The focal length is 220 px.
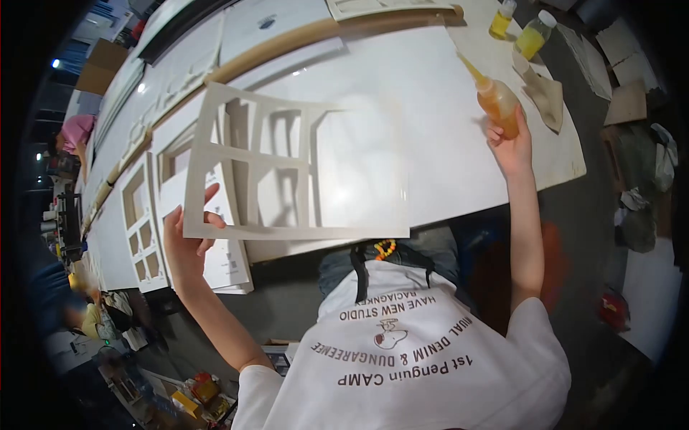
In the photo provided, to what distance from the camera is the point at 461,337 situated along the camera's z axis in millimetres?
214

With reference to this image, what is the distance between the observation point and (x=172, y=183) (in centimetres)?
39.6

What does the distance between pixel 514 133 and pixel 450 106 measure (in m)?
0.136

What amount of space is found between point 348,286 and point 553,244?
0.862 m

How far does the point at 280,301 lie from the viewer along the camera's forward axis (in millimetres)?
1323

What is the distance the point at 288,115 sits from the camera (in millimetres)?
406

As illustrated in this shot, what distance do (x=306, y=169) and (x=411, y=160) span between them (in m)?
0.183

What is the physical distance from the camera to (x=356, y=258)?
42.4 cm

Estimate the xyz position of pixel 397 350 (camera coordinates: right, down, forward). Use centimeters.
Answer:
(5.3, 16.5, 22.8)

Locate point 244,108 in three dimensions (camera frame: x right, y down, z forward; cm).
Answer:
(-26.4, -25.7, 43.8)

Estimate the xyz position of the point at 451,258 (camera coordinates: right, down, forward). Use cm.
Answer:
(20.9, 9.3, 43.4)

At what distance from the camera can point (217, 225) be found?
0.240 metres

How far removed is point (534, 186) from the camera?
0.273 meters

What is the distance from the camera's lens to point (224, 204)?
0.343 metres

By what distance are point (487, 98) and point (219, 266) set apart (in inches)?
20.65

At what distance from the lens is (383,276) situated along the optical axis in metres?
0.404

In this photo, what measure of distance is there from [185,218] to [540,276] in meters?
0.558

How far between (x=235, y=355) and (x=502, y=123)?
0.569m
